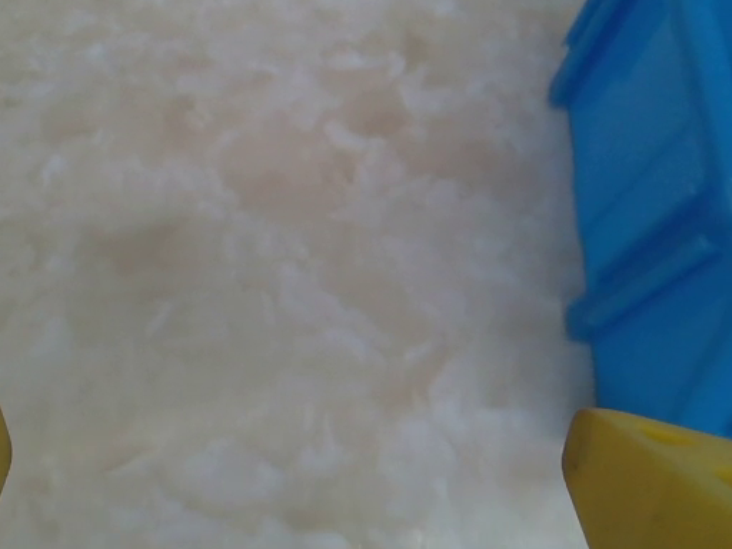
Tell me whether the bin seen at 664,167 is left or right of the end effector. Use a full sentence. To grasp the bin seen at 664,167, the jaws have to slide right.
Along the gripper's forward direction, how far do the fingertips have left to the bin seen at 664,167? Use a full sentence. The fingertips would draw even with the bin seen at 664,167 after a forward move of 126 mm.
